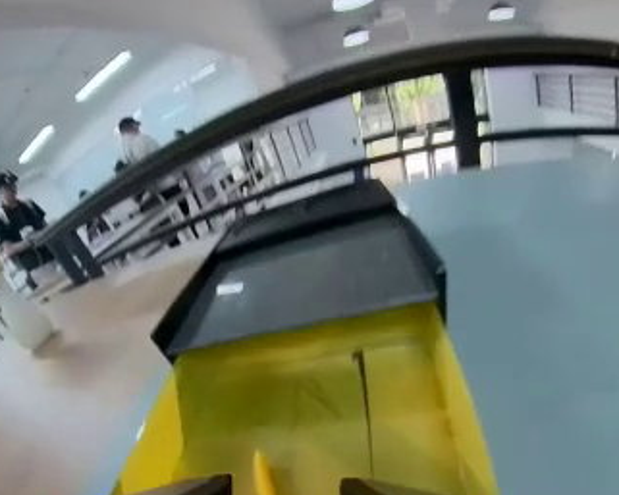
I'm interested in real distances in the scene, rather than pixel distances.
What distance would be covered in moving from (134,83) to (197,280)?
208.48 inches

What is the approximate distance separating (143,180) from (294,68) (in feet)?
19.918

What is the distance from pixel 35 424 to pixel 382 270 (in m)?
0.474

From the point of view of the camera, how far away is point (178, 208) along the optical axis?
2.254 meters

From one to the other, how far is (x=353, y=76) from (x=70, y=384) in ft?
2.703

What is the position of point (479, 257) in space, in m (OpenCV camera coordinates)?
(0.174, 0.003, 0.288)

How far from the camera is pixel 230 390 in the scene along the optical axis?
205mm

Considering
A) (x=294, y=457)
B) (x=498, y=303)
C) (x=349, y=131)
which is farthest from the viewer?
(x=349, y=131)

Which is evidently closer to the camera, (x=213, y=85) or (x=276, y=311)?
(x=276, y=311)

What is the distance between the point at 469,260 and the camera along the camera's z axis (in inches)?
11.29

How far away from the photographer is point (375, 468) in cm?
12.5

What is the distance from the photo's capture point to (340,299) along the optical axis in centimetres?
18.0

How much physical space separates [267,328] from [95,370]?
33.6 centimetres

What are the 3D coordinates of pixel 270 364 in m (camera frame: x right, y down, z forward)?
(-0.029, 0.090, 0.211)

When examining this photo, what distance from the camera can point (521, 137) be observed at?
0.696m

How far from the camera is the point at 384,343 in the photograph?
197mm

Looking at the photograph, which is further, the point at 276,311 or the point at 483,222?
the point at 483,222

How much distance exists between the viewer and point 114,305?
0.544m

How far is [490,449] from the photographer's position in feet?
0.385

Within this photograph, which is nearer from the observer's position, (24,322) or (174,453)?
(174,453)

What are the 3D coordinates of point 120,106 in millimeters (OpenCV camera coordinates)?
(-2883, -2421, 4165)

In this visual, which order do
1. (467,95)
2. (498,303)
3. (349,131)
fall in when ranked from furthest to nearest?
(349,131) → (467,95) → (498,303)

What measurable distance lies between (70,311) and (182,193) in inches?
68.46
